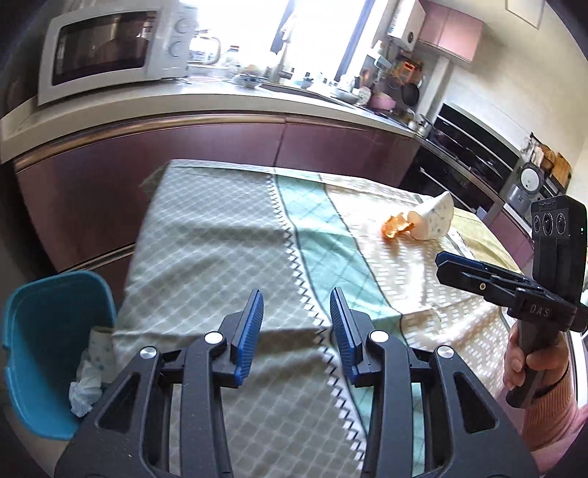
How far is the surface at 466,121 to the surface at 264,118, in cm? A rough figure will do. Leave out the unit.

204

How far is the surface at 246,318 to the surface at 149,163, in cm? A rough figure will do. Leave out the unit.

47

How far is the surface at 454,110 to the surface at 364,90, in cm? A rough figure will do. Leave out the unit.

95

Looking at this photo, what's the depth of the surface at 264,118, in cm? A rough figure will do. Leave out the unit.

55

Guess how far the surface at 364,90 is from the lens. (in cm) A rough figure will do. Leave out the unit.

147

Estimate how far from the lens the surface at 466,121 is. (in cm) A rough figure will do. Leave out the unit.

146

